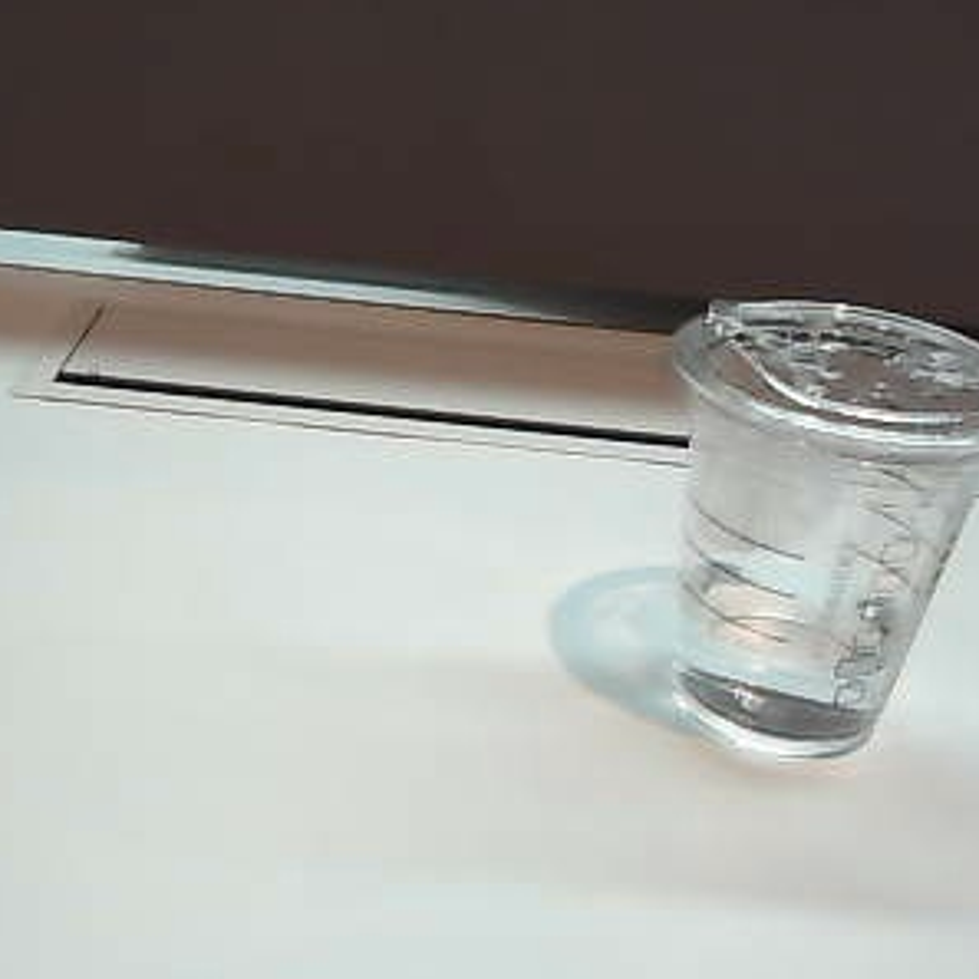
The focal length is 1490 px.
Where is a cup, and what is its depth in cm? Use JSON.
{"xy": [845, 423], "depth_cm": 36.9}
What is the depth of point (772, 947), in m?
0.352
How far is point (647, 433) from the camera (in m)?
0.627
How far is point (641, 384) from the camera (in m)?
0.674
